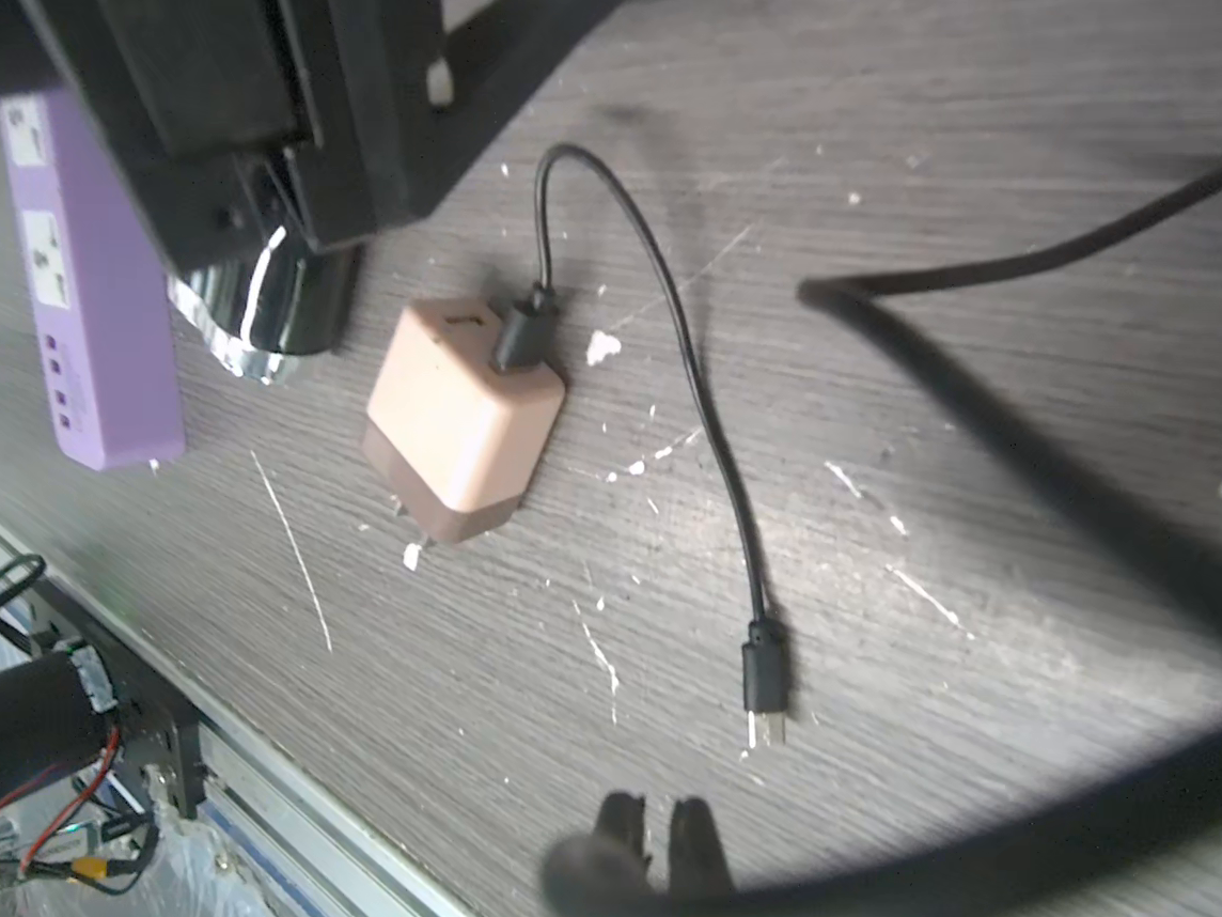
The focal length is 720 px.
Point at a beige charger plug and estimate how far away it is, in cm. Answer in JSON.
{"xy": [470, 392], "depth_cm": 16.6}
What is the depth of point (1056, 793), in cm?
13.2
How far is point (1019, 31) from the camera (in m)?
0.115
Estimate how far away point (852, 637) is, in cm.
15.1
